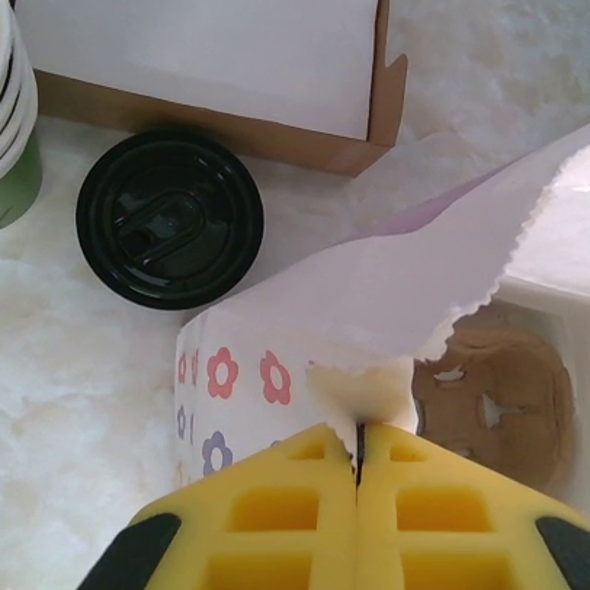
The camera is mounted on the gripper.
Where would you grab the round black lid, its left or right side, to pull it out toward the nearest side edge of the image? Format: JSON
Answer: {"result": "left"}
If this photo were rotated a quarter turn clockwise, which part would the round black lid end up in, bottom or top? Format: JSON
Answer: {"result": "top"}
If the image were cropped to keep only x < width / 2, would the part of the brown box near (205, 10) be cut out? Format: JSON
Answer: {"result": "no"}
